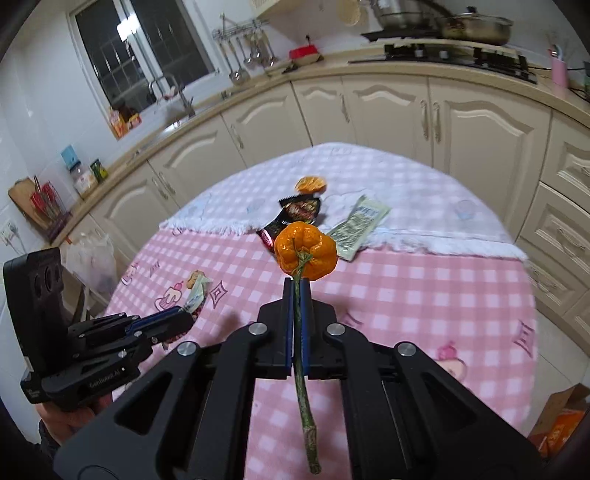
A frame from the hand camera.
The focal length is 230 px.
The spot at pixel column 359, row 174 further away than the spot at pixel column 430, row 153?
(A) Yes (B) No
B
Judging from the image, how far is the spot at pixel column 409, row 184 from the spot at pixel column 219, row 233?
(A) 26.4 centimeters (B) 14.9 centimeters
A
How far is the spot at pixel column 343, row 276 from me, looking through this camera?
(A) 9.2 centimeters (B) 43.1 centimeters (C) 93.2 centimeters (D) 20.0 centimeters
D
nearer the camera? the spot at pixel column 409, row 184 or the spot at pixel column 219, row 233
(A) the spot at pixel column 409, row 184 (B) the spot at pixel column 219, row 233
A
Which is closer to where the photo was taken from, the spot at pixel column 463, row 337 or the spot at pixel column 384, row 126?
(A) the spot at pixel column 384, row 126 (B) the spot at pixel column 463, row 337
B
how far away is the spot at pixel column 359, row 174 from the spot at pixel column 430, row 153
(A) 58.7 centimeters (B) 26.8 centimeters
A
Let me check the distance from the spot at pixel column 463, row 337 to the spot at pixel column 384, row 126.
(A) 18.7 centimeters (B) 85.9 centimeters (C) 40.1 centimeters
B
